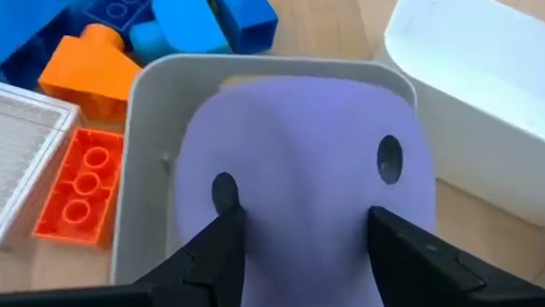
farther from viewpoint the spot at (305, 99) vs the spot at (219, 53)	The spot at (219, 53)
3D distance between the spot at (542, 246) and the purple dotted die @ (302, 203)	23.0 cm
distance from camera to the spot at (333, 116)	9.9 cm
range to the purple dotted die @ (302, 203)	9.3 cm
farther from camera (the spot at (225, 177) vs the spot at (542, 246))	The spot at (542, 246)
distance from the spot at (531, 27) to the spot at (333, 116)	24.6 cm
depth to the spot at (531, 27)	25.2 cm
the spot at (500, 217) observed depth	23.6 cm
